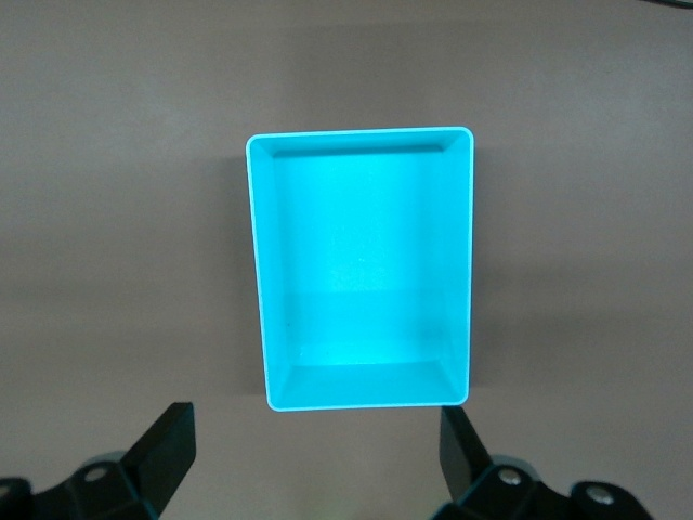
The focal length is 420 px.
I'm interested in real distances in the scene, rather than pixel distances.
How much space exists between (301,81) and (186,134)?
16.2cm

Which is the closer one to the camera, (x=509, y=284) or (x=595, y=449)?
(x=509, y=284)

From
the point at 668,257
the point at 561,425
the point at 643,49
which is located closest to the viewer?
the point at 643,49

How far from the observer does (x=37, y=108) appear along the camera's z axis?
0.532m

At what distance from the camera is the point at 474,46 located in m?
0.514

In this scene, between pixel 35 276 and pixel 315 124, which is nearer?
pixel 315 124

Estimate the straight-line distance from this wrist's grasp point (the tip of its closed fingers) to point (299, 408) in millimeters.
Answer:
347

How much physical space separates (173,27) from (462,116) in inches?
14.83

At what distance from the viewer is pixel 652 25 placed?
50.8 centimetres

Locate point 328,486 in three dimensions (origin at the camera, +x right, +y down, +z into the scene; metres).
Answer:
(-0.031, 0.339, 0.626)

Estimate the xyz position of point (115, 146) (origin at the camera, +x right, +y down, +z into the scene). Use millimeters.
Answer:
(-304, -149, 540)

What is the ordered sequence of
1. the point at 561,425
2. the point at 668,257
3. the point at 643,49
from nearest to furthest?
1. the point at 643,49
2. the point at 668,257
3. the point at 561,425

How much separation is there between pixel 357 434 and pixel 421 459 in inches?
4.05

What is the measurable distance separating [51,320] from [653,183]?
0.837 metres

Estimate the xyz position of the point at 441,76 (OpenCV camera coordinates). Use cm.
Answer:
(11.5, -23.1, 52.1)

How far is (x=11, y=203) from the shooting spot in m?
0.554

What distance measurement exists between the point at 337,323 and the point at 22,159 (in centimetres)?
46.8

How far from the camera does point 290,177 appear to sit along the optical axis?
0.543m

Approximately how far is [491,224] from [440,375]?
0.209 metres

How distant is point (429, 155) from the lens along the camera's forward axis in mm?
537

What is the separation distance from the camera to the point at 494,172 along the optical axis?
54.2 centimetres

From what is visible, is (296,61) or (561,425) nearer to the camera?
(296,61)

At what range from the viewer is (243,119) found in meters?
0.533

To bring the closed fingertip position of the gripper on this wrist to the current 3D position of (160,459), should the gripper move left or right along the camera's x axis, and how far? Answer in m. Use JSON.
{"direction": "left", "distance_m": 0.045}

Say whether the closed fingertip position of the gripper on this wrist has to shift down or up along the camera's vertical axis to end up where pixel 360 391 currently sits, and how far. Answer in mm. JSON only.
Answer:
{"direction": "down", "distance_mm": 101}

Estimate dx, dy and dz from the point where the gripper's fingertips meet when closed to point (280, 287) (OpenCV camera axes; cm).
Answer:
(-7.9, -2.6, 38.9)

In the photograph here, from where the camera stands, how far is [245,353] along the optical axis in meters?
0.589
